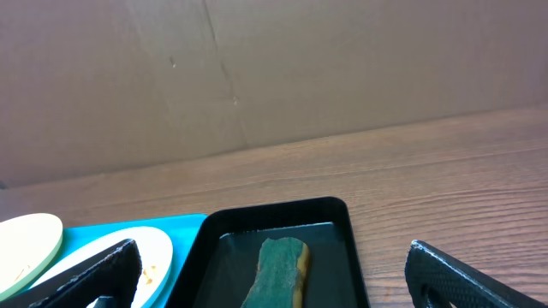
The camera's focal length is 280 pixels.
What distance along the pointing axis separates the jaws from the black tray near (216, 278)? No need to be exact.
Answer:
6 inches
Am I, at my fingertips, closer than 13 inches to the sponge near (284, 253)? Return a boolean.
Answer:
True
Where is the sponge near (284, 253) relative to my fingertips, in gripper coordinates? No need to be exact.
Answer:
Right 1 inch, down 6 inches, forward 6 inches
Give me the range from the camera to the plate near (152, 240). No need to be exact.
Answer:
15 inches
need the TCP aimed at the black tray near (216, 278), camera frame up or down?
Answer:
Down
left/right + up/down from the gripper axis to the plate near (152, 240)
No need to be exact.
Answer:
Left 7 inches, down 8 inches
